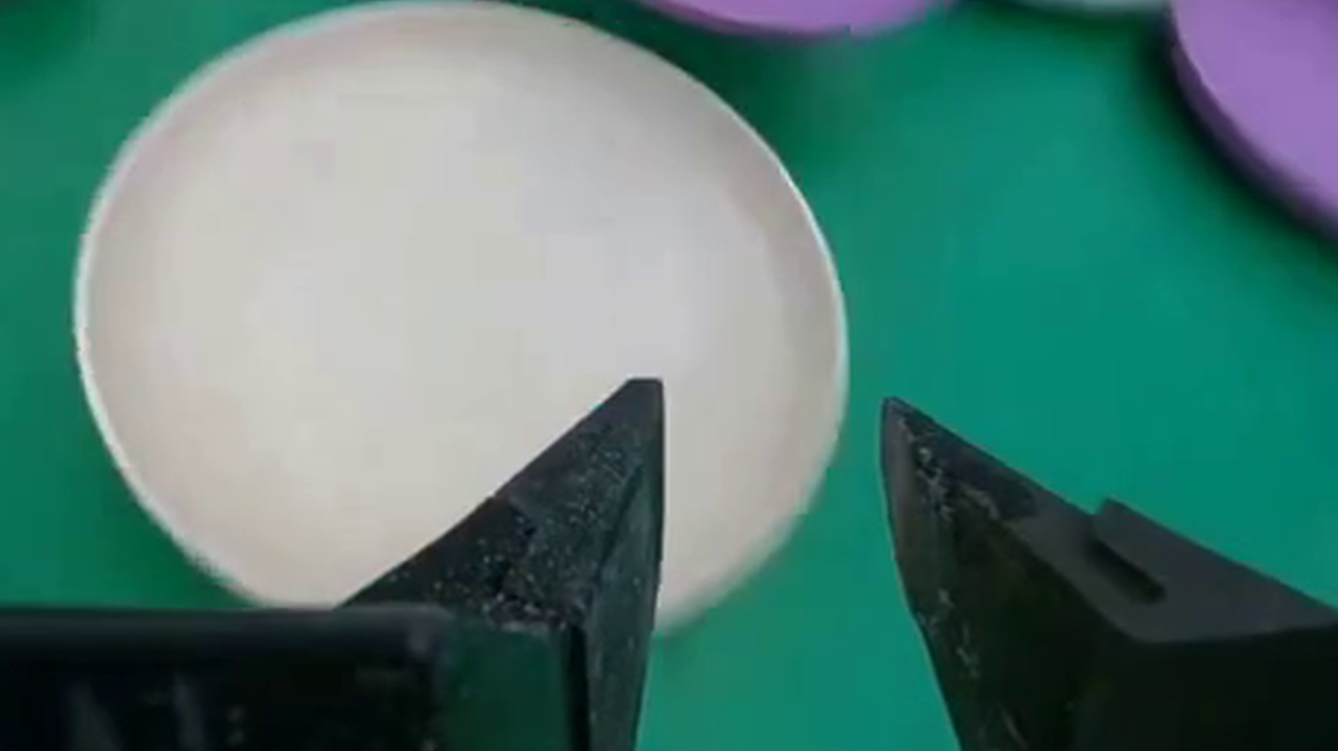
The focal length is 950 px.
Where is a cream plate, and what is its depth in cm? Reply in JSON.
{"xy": [430, 276], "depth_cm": 27.6}
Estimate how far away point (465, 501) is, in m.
0.23
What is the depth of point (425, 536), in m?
0.23
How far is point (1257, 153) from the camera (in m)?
0.39
